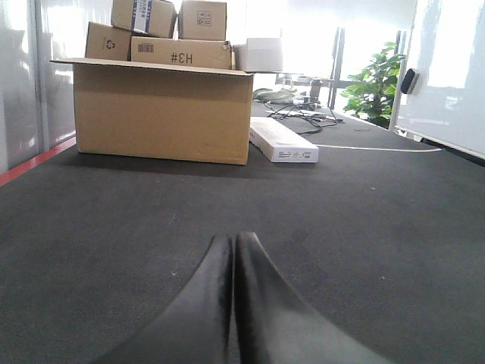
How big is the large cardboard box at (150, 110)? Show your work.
Physical size ≈ 44.0 cm
Opposite edges: (74, 104), (249, 118)
Apparent size = √((249 − 74)² + (118 − 104)²) = 176 px
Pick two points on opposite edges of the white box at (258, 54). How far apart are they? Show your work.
Physical size ≈ 7.3 cm
Opposite edges: (258, 38), (258, 71)
Apparent size = 71 − 38 = 33 px
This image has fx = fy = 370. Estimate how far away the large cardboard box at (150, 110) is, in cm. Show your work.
Distance from the camera = focal length × physical size / apparent size = 370 × 44.0 / 176 = 92.5 cm
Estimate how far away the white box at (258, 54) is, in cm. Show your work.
Distance from the camera = focal length × physical size / apparent size = 370 × 7.3 / 33 = 81.8 cm
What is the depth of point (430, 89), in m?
1.547
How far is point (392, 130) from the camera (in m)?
1.826
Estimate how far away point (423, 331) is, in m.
0.398
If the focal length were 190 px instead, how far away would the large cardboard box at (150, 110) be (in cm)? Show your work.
Distance from the camera = focal length × physical size / apparent size = 190 × 44.0 / 176 = 47.5 cm
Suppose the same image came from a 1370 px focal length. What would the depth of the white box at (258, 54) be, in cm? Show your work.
Distance from the camera = focal length × physical size / apparent size = 1370 × 7.3 / 33 = 303.1 cm
